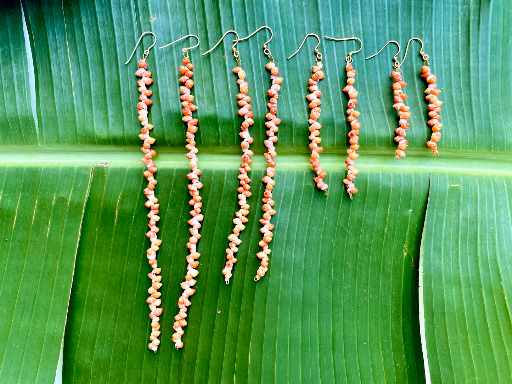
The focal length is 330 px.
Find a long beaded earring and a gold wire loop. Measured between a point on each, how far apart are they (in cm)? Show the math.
Long beaded earring: at (151, 193), depth ≈ 16.6 cm
Gold wire loop: at (183, 49), depth ≈ 16.8 cm
Offset in the image plane ≈ 7.4 cm
Depth offset = 16.8 − 16.6 = 0.2 cm
Distance = √(offset in the image plane² + depth offset²) = √(7.4² + 0.2²) = 7.4 cm
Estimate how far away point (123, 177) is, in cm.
16.8
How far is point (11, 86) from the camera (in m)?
0.168
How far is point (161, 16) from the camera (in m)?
0.169
